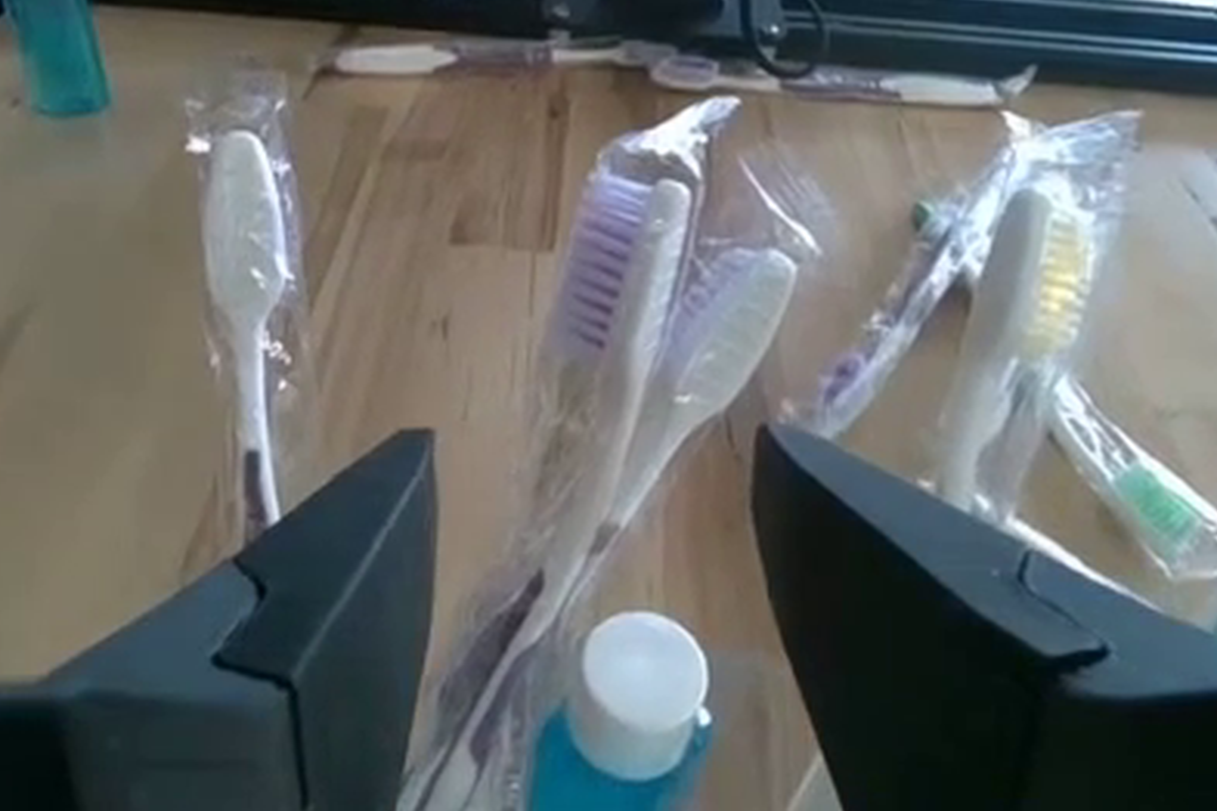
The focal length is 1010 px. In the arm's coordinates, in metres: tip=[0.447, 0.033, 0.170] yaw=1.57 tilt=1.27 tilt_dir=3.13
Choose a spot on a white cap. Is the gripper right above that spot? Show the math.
White cap: pixel (636, 682)
Where the gripper would land: below the image
Gap right in the image: about 0.012 m
Gap up in the image: about 0.020 m
Image right, in the arm's axes = (cos(yaw), sin(yaw)) = (cos(1.57), sin(1.57)) = (0.001, 1.000)
Image up, in the arm's axes = (-sin(yaw), cos(yaw)) = (-1.000, 0.001)
Move = gap right * image right + gap up * image up = 0.012 * (0.001, 1.000) + 0.020 * (-1.000, 0.001) = (-0.020, 0.012) m
New position = tip + move = (0.447, 0.033) + (-0.020, 0.012) = (0.427, 0.045) m
Distance to move = sqrt((-0.020)^2 + 0.012^2) = 0.023 m
Lined up (within 0.02 m)? 0.023 >= 0.02, so no
